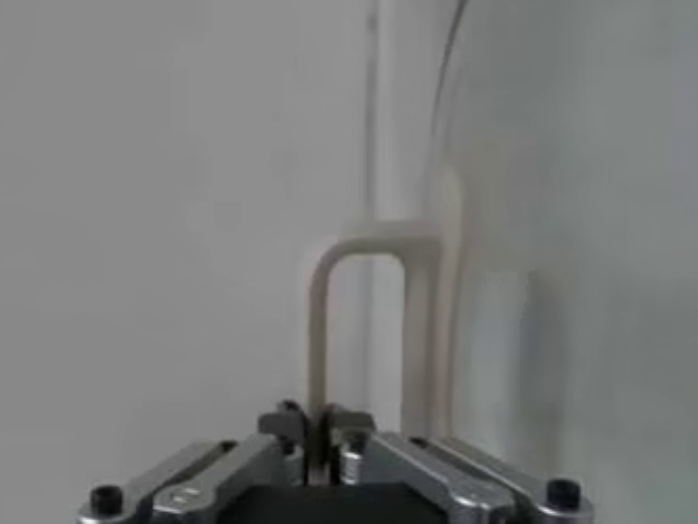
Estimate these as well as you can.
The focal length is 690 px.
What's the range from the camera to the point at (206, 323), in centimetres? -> 59.5 centimetres
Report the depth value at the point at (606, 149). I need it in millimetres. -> 206 millimetres
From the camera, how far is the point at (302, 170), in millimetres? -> 577 millimetres
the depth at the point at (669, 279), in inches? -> 7.0 inches
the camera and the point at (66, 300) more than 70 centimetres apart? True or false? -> False
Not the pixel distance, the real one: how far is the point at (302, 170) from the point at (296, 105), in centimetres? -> 5.3 centimetres
